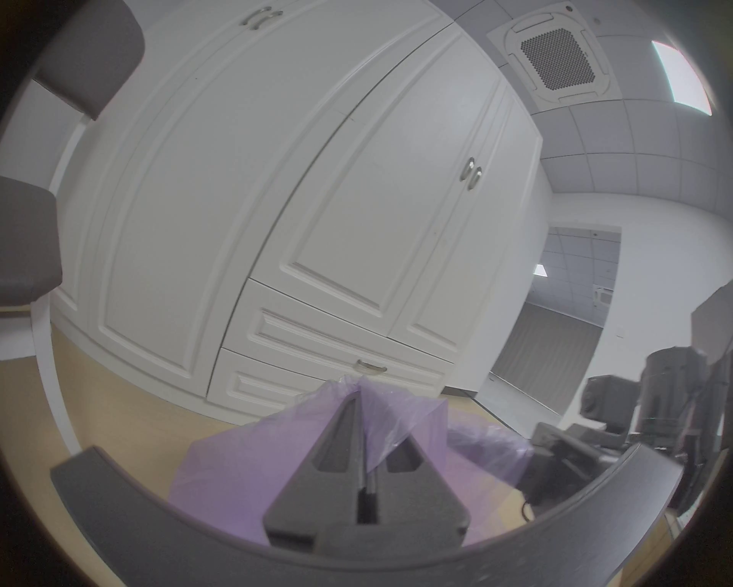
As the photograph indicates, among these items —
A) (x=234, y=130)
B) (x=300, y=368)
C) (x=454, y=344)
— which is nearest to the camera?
(x=234, y=130)

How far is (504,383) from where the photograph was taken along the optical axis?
4.502m

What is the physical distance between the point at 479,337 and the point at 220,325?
1.930 metres

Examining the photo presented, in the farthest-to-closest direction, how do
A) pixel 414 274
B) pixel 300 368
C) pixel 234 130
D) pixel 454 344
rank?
1. pixel 454 344
2. pixel 414 274
3. pixel 300 368
4. pixel 234 130

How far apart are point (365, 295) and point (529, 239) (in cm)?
221.0

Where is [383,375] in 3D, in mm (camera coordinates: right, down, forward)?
(55, 260, 601)

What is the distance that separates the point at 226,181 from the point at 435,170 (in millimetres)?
536

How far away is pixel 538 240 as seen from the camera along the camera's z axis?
1816mm

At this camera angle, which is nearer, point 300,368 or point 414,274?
point 300,368

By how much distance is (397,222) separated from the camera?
1.621ft

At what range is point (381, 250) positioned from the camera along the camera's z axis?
0.496 metres

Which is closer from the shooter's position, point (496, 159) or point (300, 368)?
point (300, 368)

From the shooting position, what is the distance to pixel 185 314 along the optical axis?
34.5 cm

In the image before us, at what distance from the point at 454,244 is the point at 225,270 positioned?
636mm

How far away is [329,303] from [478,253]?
54.7cm

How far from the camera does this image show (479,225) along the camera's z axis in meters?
0.616

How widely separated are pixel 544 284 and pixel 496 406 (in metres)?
3.782

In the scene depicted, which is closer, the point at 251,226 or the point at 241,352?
the point at 251,226

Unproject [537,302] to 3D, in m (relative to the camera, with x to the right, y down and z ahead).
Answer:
(5.304, 0.275, 4.902)

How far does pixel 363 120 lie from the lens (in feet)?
1.270

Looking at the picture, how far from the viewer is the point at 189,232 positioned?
0.313 m

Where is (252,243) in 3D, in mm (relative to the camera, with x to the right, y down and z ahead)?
(-239, -107, 374)

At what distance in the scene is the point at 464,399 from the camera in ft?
5.867
